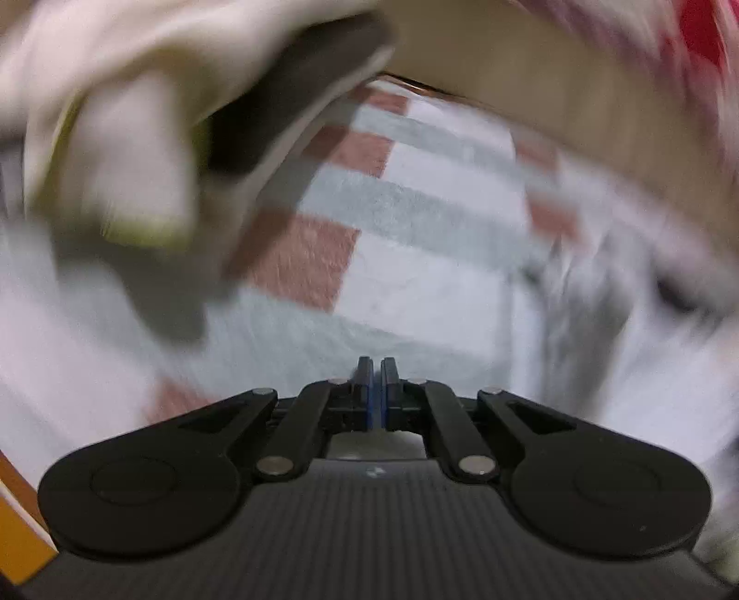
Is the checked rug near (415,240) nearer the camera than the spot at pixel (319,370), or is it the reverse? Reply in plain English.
Out of the checked rug near (415,240) and the spot at pixel (319,370), closest to the camera is the spot at pixel (319,370).

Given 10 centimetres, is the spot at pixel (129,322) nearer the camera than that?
No.

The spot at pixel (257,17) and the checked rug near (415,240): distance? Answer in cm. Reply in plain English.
Taking depth into account, the spot at pixel (257,17) and the checked rug near (415,240) are 18.4 centimetres apart.

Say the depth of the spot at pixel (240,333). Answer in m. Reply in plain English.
The depth of the spot at pixel (240,333) is 0.173 metres.

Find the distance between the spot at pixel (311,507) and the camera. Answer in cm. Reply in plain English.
In this image, the depth of the spot at pixel (311,507) is roughly 5.0 centimetres.

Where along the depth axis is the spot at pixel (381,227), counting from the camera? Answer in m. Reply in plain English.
The spot at pixel (381,227) appears at a camera distance of 0.248 metres.

